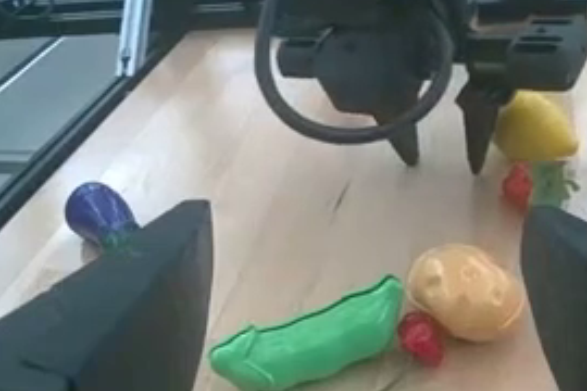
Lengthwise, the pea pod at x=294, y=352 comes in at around 8.6 centimetres.
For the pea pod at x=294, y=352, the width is 2.9 centimetres.
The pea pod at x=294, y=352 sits 31.4 centimetres from the camera.
